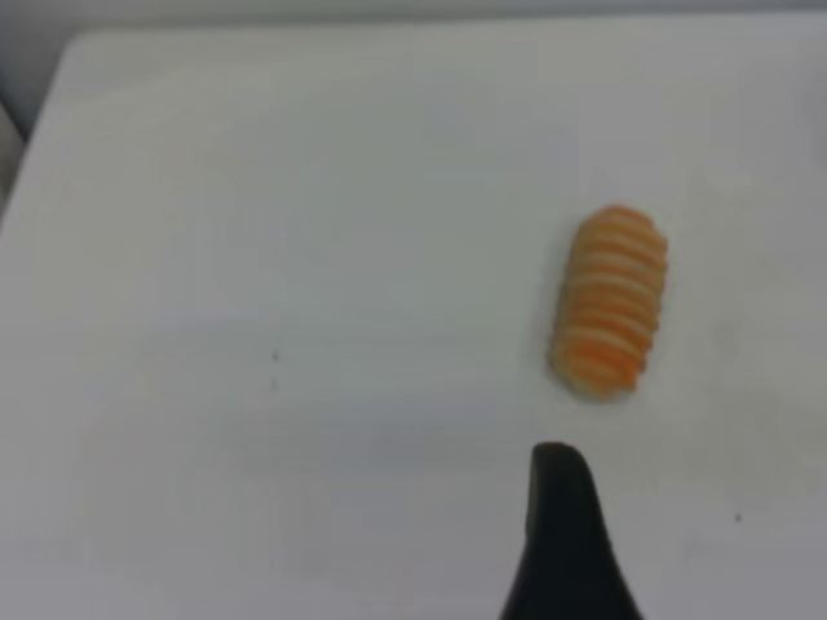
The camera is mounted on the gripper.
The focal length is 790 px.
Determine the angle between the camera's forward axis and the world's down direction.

Around 34°

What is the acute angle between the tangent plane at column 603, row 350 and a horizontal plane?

Around 16°

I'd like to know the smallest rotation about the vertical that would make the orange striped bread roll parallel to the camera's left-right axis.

Around 74°

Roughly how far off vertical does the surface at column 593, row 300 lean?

Around 70°

